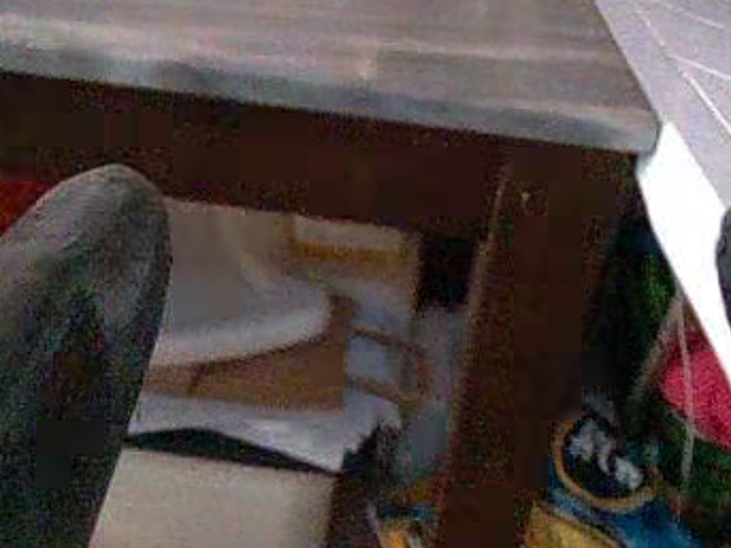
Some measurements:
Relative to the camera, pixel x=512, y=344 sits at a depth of 0.483 m.
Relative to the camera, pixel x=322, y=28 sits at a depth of 0.455 m.
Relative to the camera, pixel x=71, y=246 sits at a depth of 0.078 m.
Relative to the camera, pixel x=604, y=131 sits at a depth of 0.398 m.
